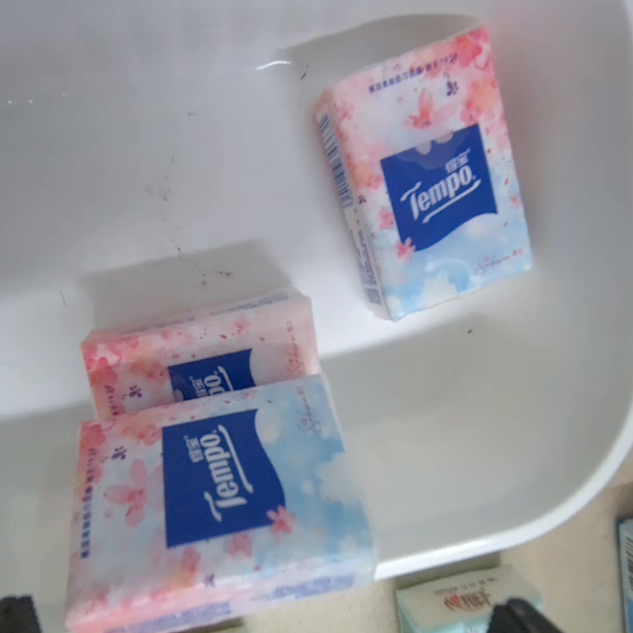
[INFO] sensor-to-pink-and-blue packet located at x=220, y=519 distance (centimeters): 11.6
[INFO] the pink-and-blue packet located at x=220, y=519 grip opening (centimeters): 7.1
